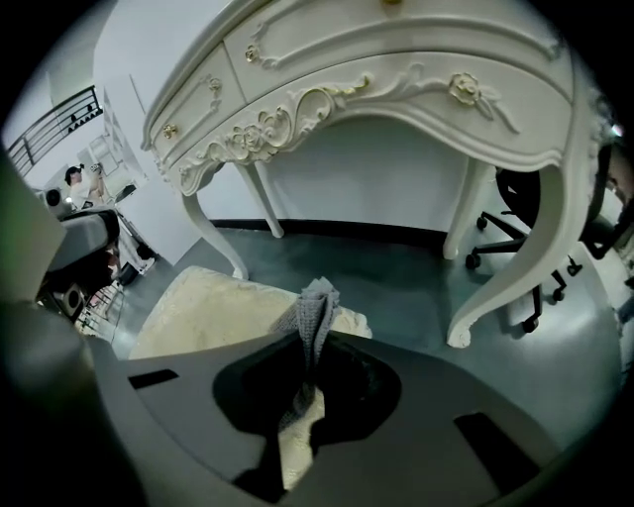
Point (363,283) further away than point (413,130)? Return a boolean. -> True
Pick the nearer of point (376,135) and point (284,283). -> Point (376,135)
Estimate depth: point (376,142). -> 0.425 meters
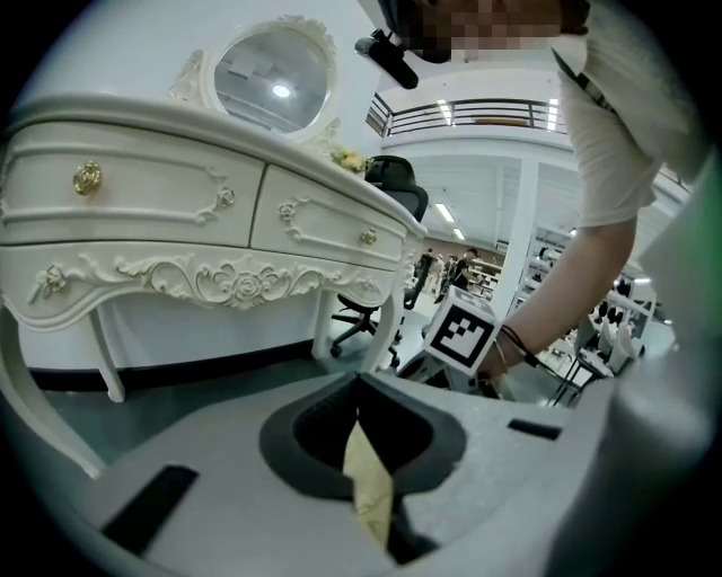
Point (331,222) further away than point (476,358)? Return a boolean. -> True
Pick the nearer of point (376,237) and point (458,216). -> Point (376,237)
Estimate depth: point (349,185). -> 0.257 meters
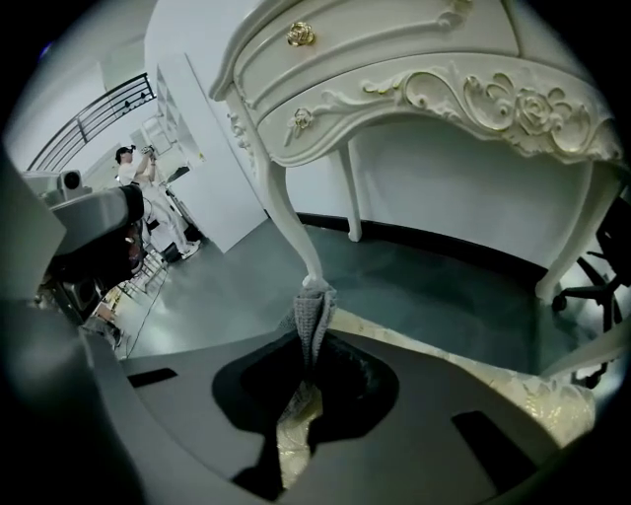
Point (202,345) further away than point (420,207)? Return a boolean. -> True
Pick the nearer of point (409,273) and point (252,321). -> Point (409,273)
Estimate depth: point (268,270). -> 0.912 meters
